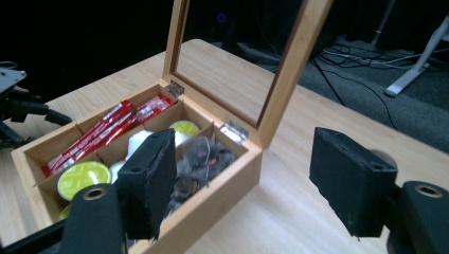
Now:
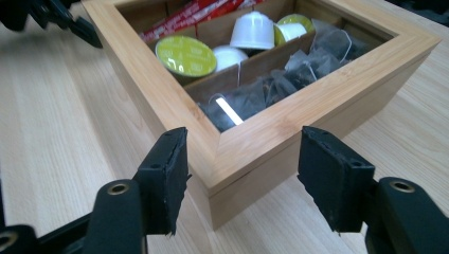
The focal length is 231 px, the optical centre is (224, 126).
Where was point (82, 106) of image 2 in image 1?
[12, 221]
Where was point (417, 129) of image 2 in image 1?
[281, 198]
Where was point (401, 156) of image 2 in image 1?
[265, 225]
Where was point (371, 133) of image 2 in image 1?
[245, 208]
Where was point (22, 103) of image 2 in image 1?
out of view
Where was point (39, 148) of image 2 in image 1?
out of view
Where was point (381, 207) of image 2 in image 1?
on the gripper
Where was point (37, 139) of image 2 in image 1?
out of view
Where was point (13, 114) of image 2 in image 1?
out of view
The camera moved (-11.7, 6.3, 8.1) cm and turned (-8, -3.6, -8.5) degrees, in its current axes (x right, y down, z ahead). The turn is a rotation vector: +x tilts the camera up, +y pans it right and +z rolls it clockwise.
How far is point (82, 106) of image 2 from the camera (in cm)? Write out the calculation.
Match in image 1: (12, 221)
Lens distortion: small
Without the rotation = (12, 221) rotated by (8, 3.6, 8.5) degrees = (36, 153)
Parallax in y = 153 − 106 = 47 px
Pixels from centre = 153 − 126 = 27 px
Depth = (focal length × move down − pixels from centre × move ahead) ÷ parallax = (231 × 6.3 − 27 × 8.1) ÷ 47 = (1455.3 − 218.7) ÷ 47 = 1236.6 ÷ 47 = 26.3 cm
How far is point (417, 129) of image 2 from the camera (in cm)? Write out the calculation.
Match in image 1: (281, 198)
Lens distortion: small
Without the rotation = (281, 198) rotated by (8, 3.6, 8.5) degrees = (286, 173)
Parallax in x = 286 − 417 = -131 px
Pixels from centre = 286 − 224 = 62 px
Depth = (focal length × move right − pixels from centre × move ahead) ÷ parallax = (231 × (-11.7) − 62 × 8.1) ÷ (-131) = (-2702.7 − 502.2) ÷ (-131) = -3204.9 ÷ (-131) = 24.5 cm
